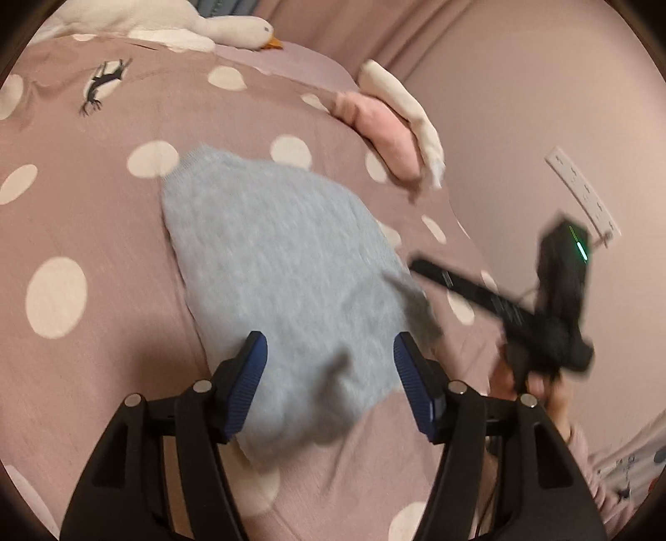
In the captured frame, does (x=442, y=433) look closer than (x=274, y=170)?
Yes

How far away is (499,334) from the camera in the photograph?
0.41m

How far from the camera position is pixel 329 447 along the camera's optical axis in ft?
0.52

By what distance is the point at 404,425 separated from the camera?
203 mm

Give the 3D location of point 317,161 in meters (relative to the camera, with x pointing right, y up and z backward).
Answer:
(-0.025, 0.172, -0.370)

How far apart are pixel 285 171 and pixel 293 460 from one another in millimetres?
237

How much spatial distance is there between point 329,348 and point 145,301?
5.58 inches

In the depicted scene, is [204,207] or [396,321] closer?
[204,207]

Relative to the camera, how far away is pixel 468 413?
6.0cm

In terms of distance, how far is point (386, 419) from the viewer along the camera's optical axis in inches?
7.65

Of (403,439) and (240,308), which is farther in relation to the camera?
(403,439)

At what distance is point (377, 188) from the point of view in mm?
442

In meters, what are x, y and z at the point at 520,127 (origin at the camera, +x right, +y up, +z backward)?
(0.761, 0.590, -0.704)

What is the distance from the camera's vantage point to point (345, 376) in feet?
0.58

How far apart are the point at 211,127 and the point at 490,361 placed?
0.54 meters

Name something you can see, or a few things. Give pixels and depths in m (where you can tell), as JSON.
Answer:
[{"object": "power strip", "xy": [583, 196]}, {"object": "grey folded garment", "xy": [283, 258], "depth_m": 0.180}, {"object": "pink dotted bedspread", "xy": [83, 217]}]

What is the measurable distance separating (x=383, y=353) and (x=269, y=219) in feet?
0.47

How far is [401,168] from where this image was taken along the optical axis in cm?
46.3
